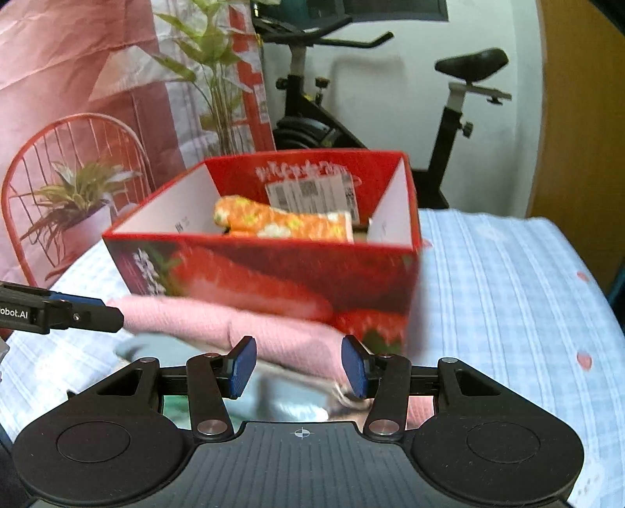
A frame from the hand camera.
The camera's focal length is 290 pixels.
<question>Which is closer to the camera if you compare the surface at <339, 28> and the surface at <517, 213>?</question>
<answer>the surface at <339, 28></answer>
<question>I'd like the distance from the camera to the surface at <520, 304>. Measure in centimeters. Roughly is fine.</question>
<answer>27 centimeters</answer>
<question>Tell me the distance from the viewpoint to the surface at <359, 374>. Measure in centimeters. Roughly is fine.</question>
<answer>9 centimeters</answer>
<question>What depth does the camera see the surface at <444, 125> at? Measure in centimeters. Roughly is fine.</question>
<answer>73 centimeters</answer>
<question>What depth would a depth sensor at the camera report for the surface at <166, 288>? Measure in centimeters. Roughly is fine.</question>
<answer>27 centimeters</answer>
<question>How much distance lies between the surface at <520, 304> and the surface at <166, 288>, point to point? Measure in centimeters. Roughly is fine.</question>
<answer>39 centimeters</answer>
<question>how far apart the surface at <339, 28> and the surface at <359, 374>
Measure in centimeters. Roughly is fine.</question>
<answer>83 centimeters</answer>
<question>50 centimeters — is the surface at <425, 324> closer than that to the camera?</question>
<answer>yes</answer>
